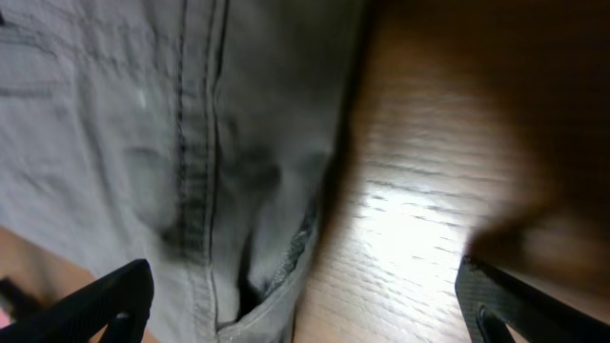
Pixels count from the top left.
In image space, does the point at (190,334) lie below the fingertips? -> Yes.
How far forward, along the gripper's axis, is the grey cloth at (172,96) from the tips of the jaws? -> 6.7 cm.
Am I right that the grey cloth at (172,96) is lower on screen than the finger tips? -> No.
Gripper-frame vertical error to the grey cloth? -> 4.4 cm up.
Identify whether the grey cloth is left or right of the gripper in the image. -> Left.
